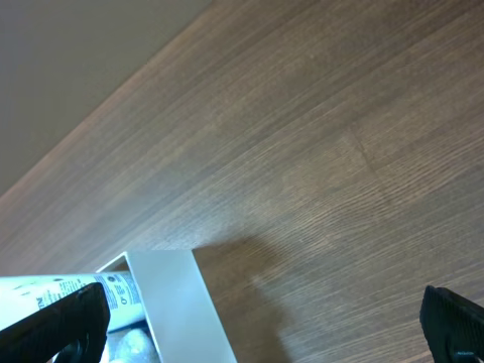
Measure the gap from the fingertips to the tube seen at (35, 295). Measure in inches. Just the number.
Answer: 9.8
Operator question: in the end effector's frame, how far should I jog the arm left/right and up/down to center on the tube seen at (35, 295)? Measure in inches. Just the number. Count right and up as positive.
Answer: (-7.3, -4.6)
